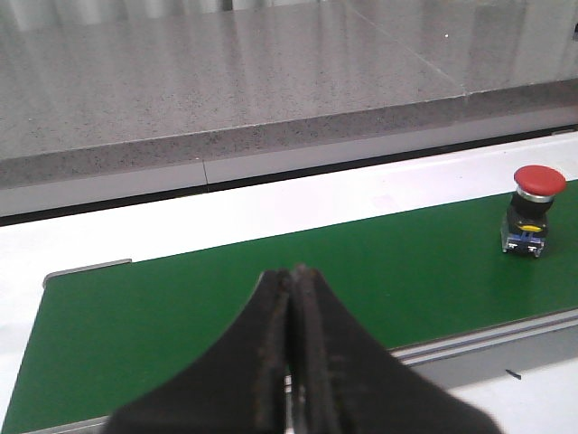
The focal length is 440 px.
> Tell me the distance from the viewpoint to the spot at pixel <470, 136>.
The camera is separated from the spot at pixel <470, 136> by 26.3 in.
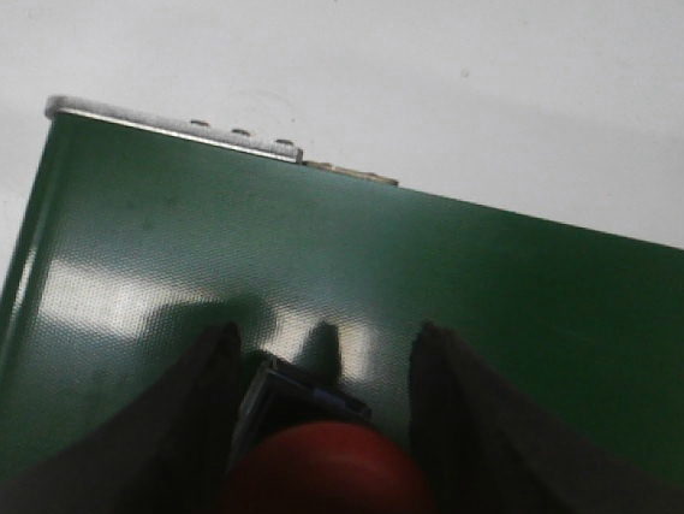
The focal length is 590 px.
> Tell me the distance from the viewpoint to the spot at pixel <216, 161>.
The camera is separated from the spot at pixel <216, 161> by 7.3 in.
